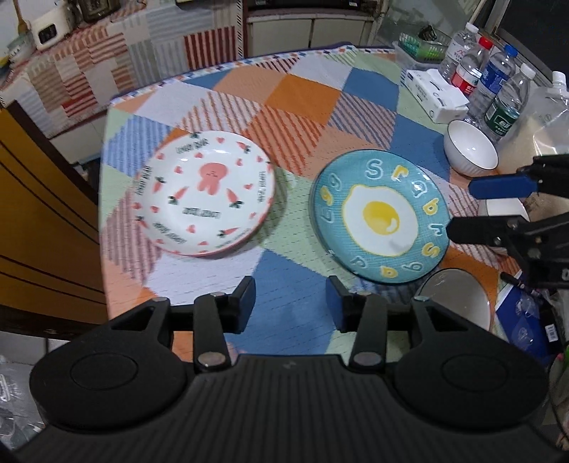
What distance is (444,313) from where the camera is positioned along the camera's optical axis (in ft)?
0.263

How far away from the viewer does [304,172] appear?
0.407 m

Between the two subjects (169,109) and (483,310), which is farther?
(169,109)

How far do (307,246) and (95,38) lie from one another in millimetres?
1300

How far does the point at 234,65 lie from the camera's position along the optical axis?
0.541 meters

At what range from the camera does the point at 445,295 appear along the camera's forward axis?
0.957ft

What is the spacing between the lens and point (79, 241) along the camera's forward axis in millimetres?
487

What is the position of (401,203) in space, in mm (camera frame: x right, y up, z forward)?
(167, 26, 365)

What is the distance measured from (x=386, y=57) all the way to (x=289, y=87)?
0.346m

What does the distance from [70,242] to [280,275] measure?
0.496 meters

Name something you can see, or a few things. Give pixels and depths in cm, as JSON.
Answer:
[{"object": "pink rabbit plate", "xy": [208, 192], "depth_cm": 37.4}, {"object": "table", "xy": [306, 93], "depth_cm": 50.1}]

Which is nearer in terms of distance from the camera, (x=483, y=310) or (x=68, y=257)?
(x=483, y=310)

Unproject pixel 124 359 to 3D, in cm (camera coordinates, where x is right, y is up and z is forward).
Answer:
(-4.3, -3.7, 5.3)

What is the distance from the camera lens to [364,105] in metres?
0.494

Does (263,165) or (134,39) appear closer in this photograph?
(263,165)

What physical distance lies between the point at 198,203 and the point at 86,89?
1.226m

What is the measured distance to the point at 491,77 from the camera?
0.368 metres

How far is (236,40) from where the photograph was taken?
1.102 meters
